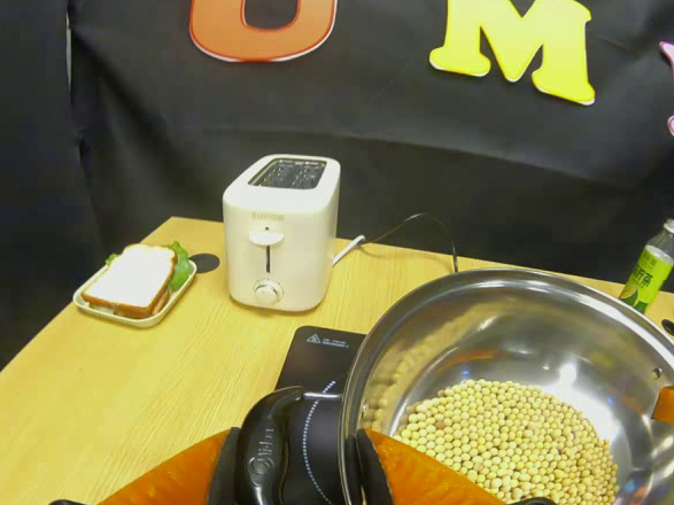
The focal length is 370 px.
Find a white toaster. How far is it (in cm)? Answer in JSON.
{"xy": [280, 199], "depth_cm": 37.6}
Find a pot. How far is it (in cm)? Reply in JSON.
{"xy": [510, 325], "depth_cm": 23.3}
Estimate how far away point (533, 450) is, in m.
0.180
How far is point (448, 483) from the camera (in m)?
0.088
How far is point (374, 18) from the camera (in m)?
0.491
